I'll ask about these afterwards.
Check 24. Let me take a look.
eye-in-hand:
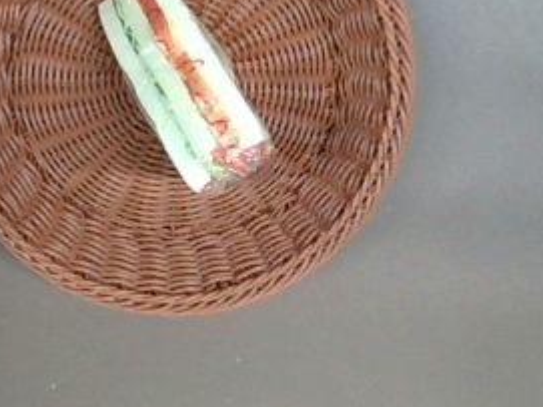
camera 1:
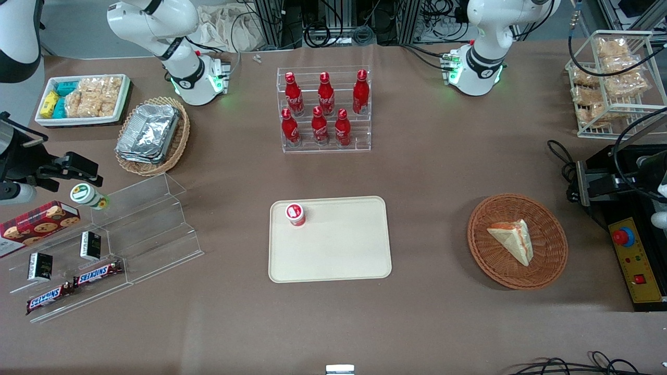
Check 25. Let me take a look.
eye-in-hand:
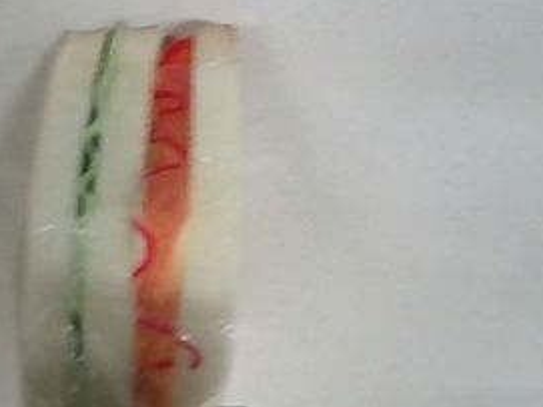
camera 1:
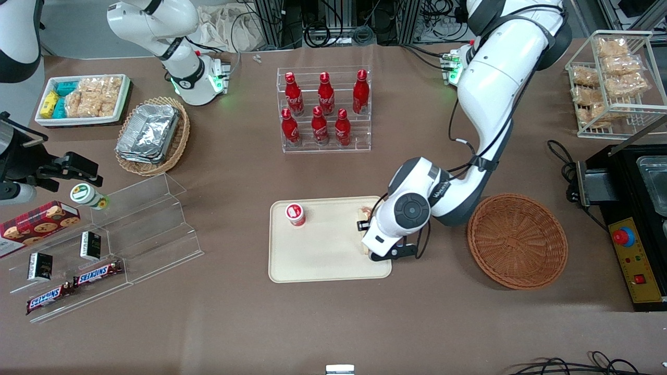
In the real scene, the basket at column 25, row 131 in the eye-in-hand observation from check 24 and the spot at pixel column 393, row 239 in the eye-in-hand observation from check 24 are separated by 27.4 centimeters, point to point.
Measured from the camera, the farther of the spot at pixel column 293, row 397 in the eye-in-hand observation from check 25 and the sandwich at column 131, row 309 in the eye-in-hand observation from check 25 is the spot at pixel column 293, row 397 in the eye-in-hand observation from check 25.
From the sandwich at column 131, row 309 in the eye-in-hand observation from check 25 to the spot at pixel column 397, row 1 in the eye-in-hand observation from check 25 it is 12.1 centimeters.
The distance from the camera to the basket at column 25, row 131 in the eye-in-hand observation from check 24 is 50.8 centimeters.
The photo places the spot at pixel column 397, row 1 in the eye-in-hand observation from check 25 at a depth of 22.3 centimeters.
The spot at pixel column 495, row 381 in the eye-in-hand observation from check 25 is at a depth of 28.6 centimeters.
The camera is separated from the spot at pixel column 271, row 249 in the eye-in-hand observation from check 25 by 24.6 centimeters.
